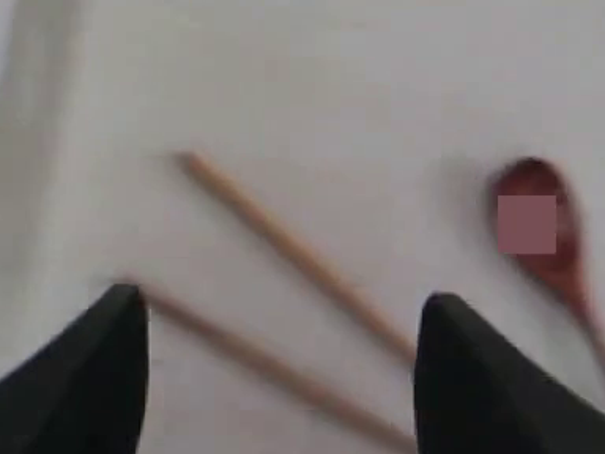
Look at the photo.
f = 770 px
what depth is the chopsticks at (x=296, y=262) at Answer: approximately 30.3 cm
Work out how far point (x=284, y=410) is from the camera's viewpoint. Answer: approximately 29.7 cm
Is point (x=70, y=48) set back farther from the camera than point (x=498, y=314)? Answer: no
